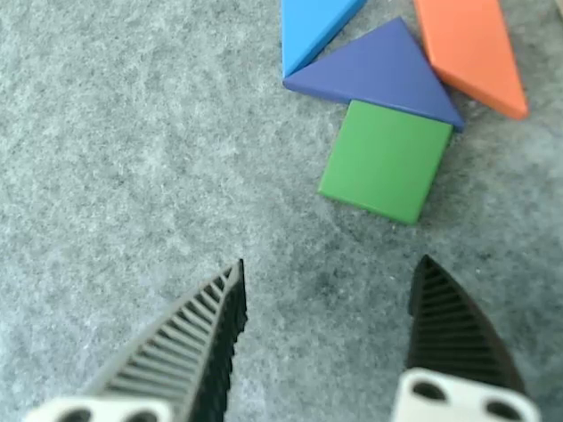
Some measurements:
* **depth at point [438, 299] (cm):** 10.0
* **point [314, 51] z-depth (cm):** 14.0
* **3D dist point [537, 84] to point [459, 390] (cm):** 11.4
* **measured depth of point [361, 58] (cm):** 12.8
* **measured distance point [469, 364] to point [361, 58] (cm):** 9.2
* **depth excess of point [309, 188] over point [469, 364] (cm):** 6.0
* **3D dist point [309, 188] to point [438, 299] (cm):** 5.8
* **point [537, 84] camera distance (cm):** 13.8
